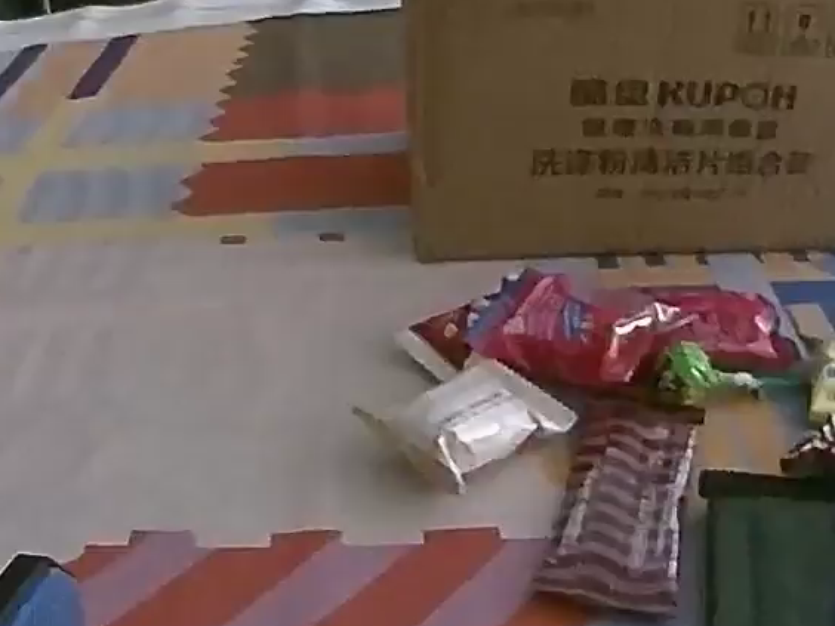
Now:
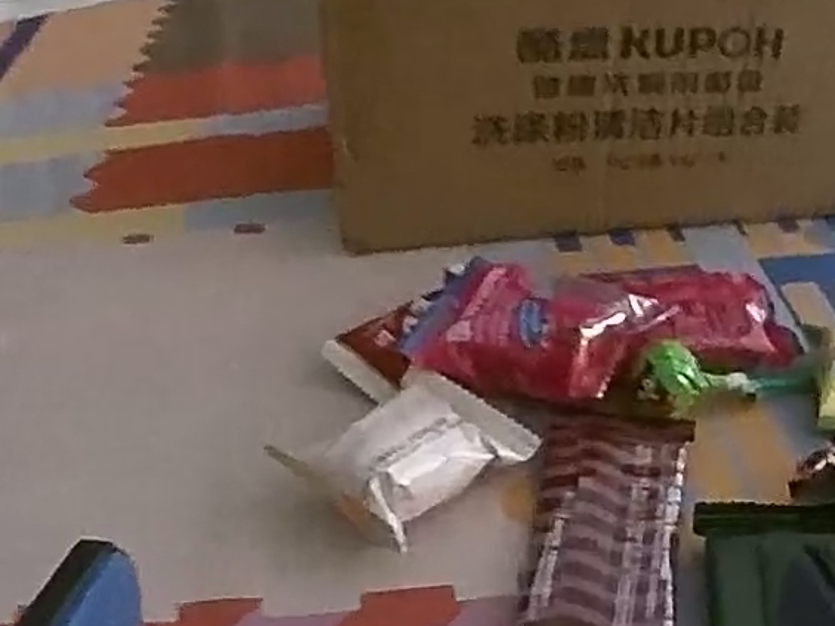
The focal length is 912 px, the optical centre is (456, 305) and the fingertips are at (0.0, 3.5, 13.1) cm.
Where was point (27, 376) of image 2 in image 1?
[135, 349]
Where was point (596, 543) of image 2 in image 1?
[618, 498]
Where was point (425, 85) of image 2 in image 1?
[490, 122]
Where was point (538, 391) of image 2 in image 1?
[575, 377]
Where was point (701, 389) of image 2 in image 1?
[711, 383]
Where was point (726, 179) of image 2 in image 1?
[744, 213]
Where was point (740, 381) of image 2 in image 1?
[746, 378]
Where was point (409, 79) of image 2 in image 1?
[479, 115]
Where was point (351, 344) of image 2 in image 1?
[421, 333]
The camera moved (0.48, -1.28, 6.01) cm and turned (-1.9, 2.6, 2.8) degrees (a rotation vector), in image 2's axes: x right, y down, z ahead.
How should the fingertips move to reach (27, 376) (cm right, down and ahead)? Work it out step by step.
Same point in image 1: (135, 349)
Lens distortion: too large to triangulate
Depth: about 31.1 cm
Right of the camera: about -15.9 cm
Down from the camera: about 2.6 cm
Offset = (right, down, depth) - fingertips = (-15.9, 2.6, 31.1) - (0.0, 3.5, 13.1) = (-15.9, -0.9, 18.0) cm
Between the fingers? no
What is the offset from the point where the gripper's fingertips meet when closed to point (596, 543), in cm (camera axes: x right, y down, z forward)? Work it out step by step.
Same point in image 1: (618, 498)
Lens distortion: small
With the camera's turn undone = (618, 498) rotated by (1.9, -2.6, -2.8) degrees = (583, 458)
Disparity in y = 458 - 543 = -85 px
Pixels from centre = 458 - 305 = 153 px
Depth = (focal length * move down - pixels from centre * move ahead) / disparity = (912 * (-1.28) - 153 * 6.01) / (-85) = (-1167.36 - 919.53) / (-85) = -2086.89 / (-85) = 24.6 cm
Right of the camera: about 3.9 cm
Down from the camera: about 6.6 cm
Offset = (right, down, depth) - fingertips = (3.9, 6.6, 24.6) - (0.0, 3.5, 13.1) = (3.9, 3.1, 11.5) cm
Between the fingers? no
